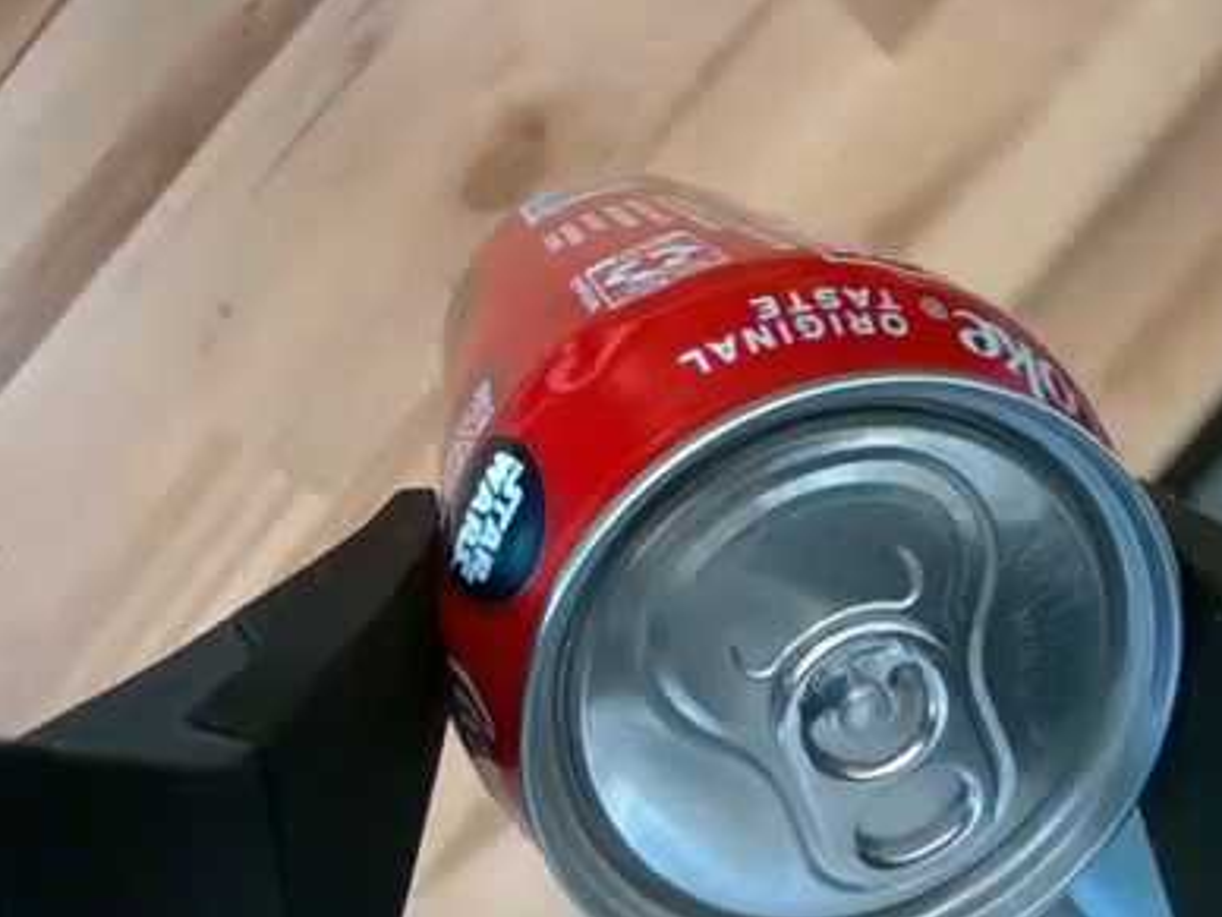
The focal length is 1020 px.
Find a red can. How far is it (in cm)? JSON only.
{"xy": [788, 575], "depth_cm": 7.6}
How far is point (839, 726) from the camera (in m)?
0.078
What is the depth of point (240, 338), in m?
0.283
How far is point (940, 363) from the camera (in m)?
0.074
